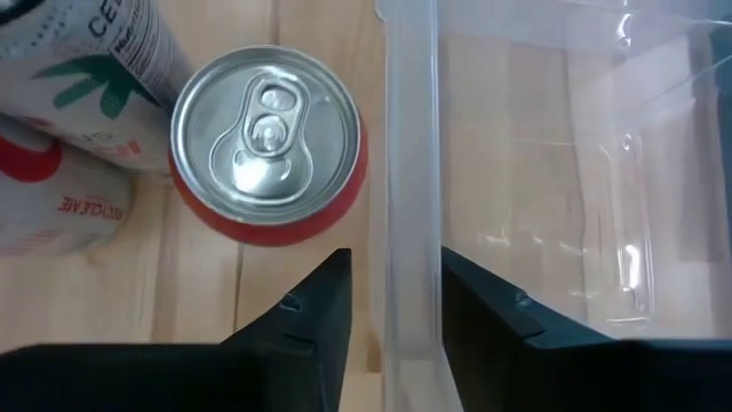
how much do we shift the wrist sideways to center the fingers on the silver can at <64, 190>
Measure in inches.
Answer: 5.1 inches to the left
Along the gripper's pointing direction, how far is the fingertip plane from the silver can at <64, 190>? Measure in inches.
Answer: approximately 1.7 inches
